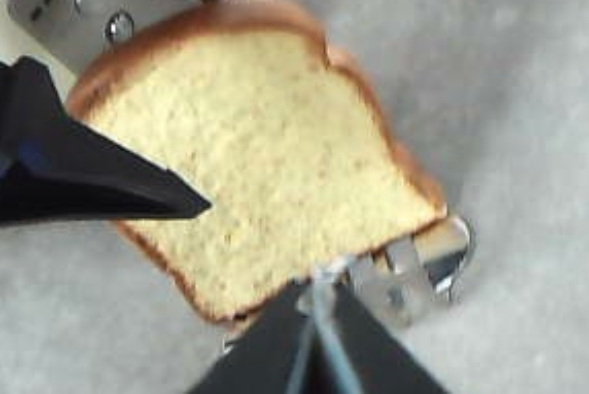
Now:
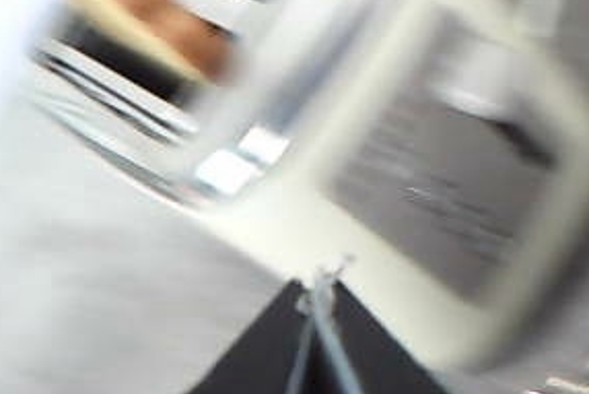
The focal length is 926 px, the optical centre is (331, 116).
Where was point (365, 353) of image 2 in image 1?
on the gripper
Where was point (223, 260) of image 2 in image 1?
out of view
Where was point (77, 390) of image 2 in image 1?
out of view
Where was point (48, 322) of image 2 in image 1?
out of view
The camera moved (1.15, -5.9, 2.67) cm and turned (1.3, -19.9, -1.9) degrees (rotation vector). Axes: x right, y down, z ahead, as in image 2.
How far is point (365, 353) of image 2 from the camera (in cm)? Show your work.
In image 1: it moves with the camera, so can't triangulate
Estimated depth ≈ 10.5 cm
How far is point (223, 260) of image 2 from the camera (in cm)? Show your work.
In image 1: out of view, so can't triangulate
Estimated depth ≈ 58.4 cm
